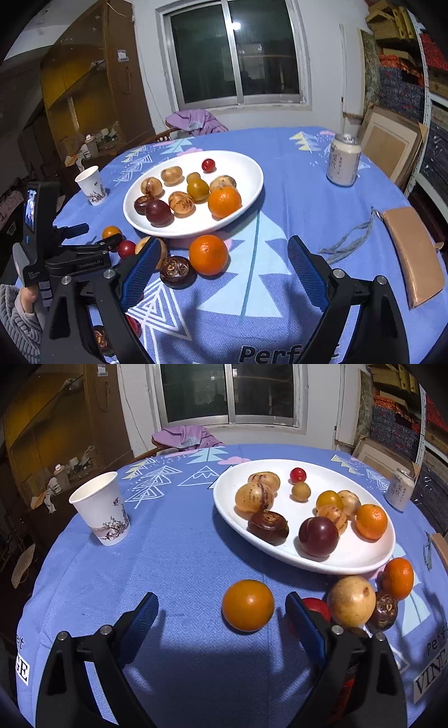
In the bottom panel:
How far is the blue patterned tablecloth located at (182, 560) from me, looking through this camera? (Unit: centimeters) 17.5
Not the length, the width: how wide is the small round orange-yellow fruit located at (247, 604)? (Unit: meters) 0.037
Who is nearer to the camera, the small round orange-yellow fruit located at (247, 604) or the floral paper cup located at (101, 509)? small round orange-yellow fruit
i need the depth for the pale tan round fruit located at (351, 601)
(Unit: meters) 0.096
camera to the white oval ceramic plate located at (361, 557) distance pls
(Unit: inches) 5.8
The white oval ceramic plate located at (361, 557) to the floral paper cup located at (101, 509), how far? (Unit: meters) 0.303
